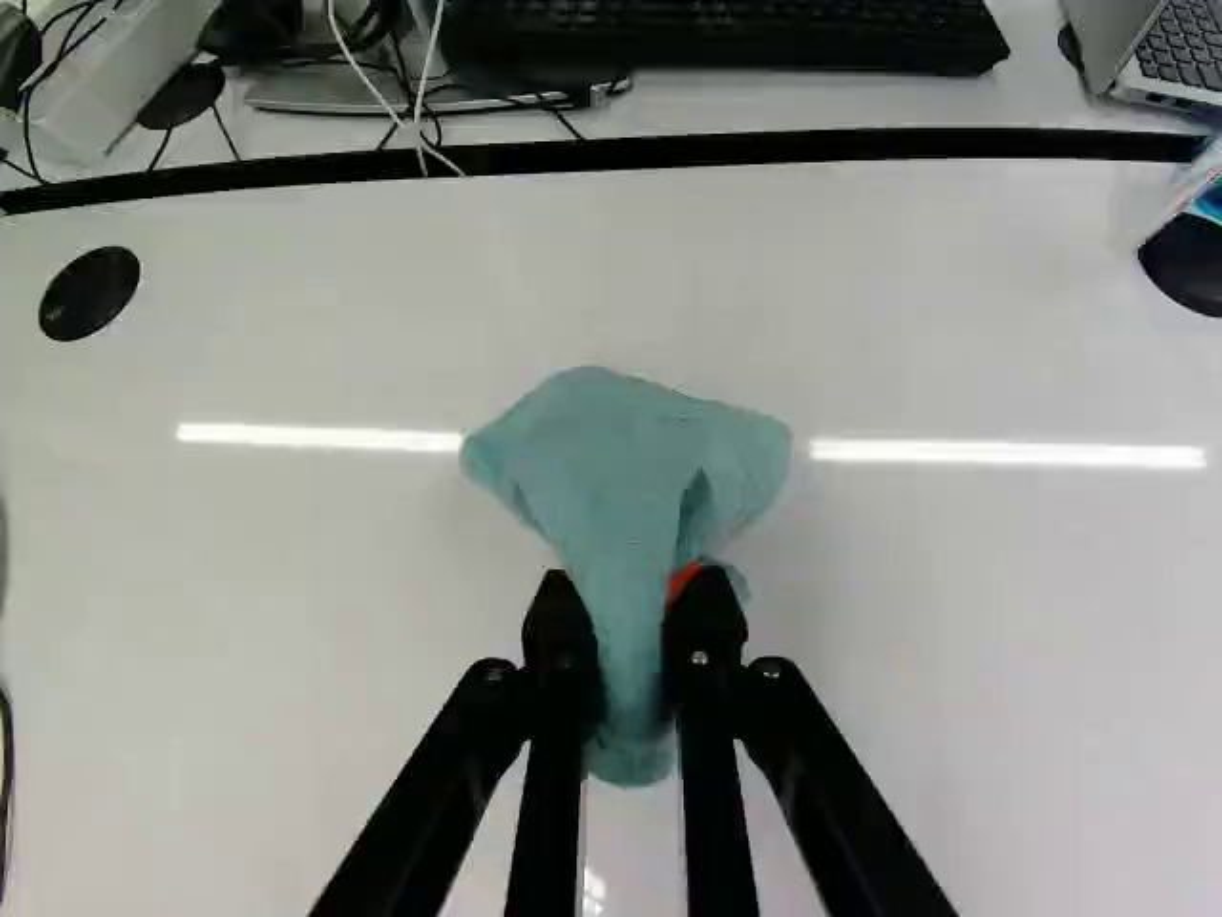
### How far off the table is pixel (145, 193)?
roughly 0.0 centimeters

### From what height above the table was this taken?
roughly 26.3 centimeters

